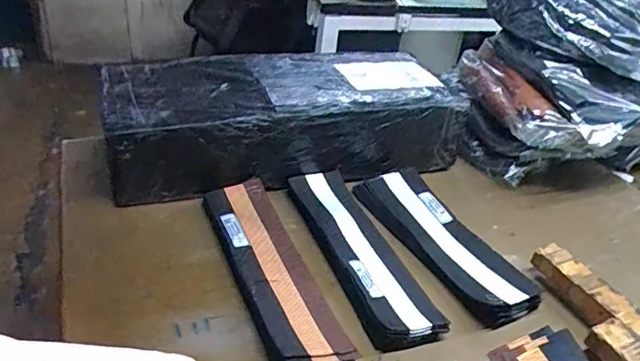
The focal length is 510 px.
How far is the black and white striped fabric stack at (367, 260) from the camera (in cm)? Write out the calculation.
Edge pixels: (294, 176), (419, 346)
Real span ≈ 26.2 cm
Span in pixels = √((419 − 294)² + (346 − 176)²) = 211 px
Depth = focal length × real span ÷ span in pixels = 510 × 26.2 ÷ 211 = 63.3 cm
